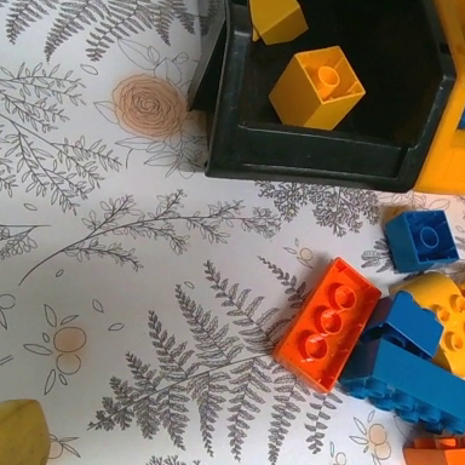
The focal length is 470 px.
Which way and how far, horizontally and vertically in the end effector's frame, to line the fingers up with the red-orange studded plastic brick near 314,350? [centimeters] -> Aligning the claw with the red-orange studded plastic brick near 314,350 in the gripper's frame takes 1.9 cm to the right and 7.7 cm down.
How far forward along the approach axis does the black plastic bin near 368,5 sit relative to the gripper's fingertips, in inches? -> I'd say 10.4 in.
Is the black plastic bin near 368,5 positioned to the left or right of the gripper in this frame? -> Right, judging by the image.
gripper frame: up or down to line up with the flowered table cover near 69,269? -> In the end effector's frame, pointing straight at the flowered table cover near 69,269 requires the gripper to move down.
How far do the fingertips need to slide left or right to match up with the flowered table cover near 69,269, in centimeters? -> 9.2 cm to the left to line up with the flowered table cover near 69,269.
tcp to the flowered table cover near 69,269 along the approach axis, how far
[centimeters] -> About 11.4 cm along the axis.
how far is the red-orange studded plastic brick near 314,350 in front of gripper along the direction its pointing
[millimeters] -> Approximately 118 mm.
